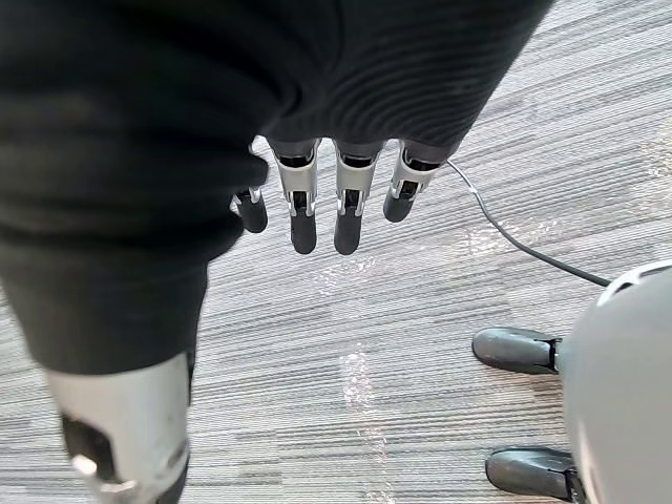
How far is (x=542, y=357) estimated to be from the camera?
469 mm

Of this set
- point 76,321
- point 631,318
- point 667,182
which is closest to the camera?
point 76,321

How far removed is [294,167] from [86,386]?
0.090 meters

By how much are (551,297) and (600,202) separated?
0.589 ft

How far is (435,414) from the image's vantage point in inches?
21.06

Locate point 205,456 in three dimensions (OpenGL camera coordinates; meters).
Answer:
(-0.265, -0.420, -0.689)

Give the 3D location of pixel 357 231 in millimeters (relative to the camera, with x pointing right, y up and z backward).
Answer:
(16, 17, -166)

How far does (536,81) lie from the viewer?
1.887 ft

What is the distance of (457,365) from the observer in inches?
20.99

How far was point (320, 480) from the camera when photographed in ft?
1.935

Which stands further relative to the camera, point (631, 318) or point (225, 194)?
point (631, 318)

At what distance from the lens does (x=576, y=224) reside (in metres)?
0.522

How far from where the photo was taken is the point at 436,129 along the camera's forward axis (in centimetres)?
7.4

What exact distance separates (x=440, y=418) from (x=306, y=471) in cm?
27.6

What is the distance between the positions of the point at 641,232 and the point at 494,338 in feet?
0.916

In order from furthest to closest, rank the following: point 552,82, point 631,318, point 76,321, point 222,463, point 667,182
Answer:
point 222,463 > point 552,82 > point 667,182 > point 631,318 > point 76,321

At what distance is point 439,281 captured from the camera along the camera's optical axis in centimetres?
56.0

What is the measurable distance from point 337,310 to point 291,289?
0.111 m

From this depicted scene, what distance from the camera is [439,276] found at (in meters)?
0.562

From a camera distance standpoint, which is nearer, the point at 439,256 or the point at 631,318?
the point at 631,318

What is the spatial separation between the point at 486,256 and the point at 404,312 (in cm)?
16.8

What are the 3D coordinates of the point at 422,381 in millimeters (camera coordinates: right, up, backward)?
(165, -205, -549)

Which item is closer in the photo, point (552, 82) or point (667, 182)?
point (667, 182)
